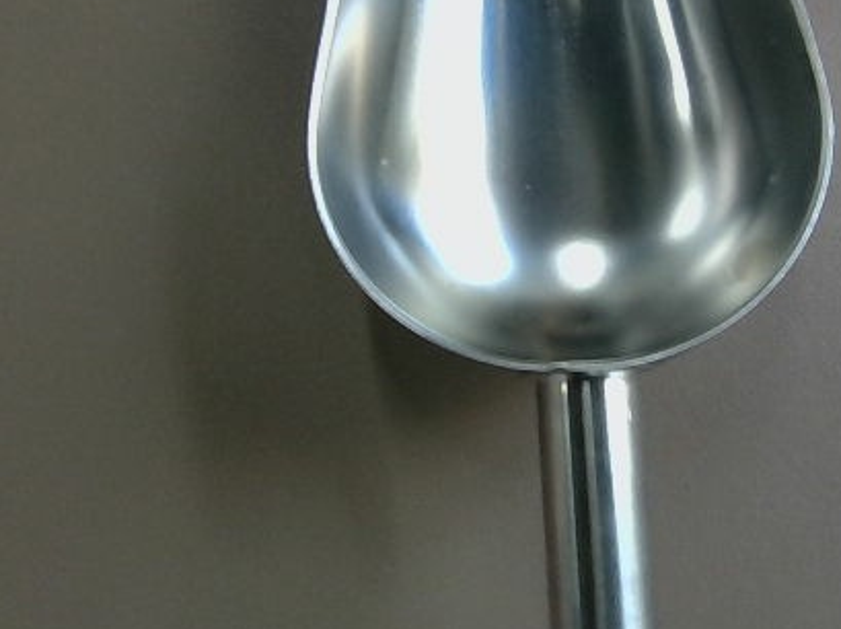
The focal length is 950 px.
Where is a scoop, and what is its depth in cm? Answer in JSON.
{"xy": [572, 132], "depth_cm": 19.7}
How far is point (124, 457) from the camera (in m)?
0.213
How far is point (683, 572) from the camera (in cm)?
20.9
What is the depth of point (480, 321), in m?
0.176
